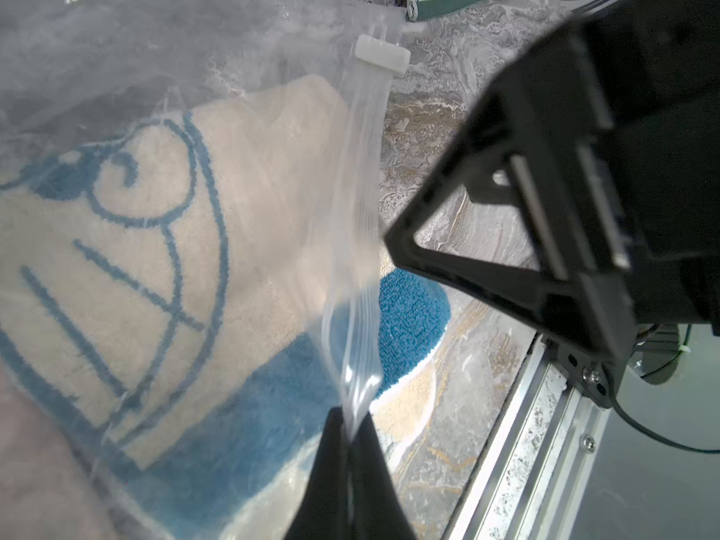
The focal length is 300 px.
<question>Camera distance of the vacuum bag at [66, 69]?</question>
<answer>About 17.1cm from the camera.</answer>
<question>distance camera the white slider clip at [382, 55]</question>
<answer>It's roughly 24.6cm from the lens.</answer>
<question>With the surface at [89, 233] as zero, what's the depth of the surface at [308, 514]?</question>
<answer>Estimated -9.9cm.</answer>
